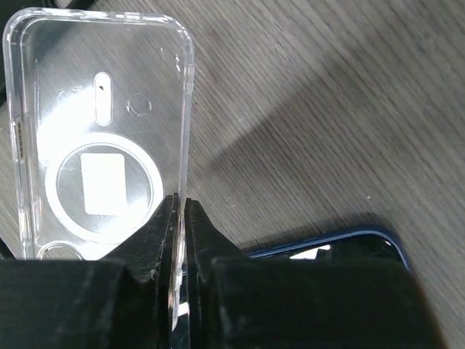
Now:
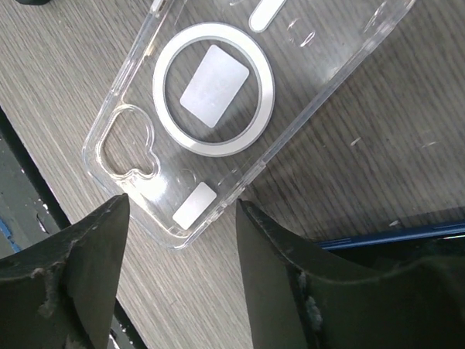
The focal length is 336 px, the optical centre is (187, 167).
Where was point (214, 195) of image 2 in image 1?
hidden
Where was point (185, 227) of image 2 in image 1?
hidden
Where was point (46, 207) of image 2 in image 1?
hidden
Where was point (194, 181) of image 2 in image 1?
hidden
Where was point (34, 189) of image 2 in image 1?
out of view
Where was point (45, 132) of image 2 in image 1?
[0, 207]
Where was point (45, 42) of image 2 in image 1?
out of view
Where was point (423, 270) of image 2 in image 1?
on the gripper
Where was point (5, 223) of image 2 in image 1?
out of view
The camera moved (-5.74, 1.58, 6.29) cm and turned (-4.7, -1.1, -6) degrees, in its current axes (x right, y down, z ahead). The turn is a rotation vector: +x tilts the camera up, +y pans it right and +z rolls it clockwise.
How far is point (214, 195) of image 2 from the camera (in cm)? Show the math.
Same point in image 1: hidden, so can't triangulate
Estimated depth ≈ 16.0 cm
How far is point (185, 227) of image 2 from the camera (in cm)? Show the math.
Same point in image 1: hidden, so can't triangulate
Estimated depth ≈ 17.5 cm
